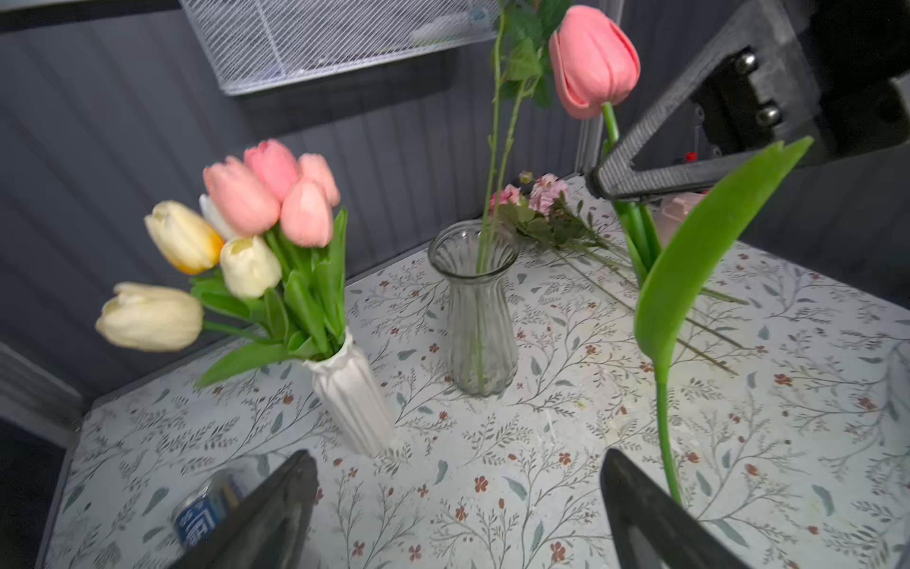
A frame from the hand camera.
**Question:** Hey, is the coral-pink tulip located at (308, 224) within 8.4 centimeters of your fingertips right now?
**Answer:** No

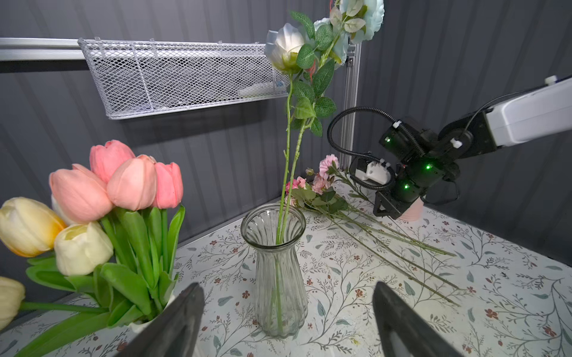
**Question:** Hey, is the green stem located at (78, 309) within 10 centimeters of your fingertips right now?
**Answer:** No

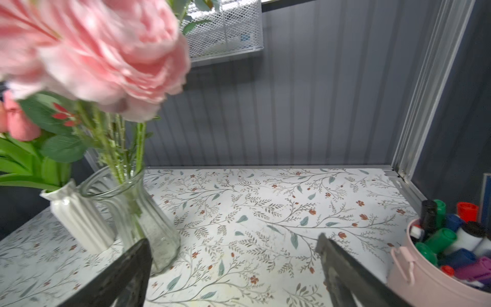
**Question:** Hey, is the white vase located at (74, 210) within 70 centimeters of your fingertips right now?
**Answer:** Yes

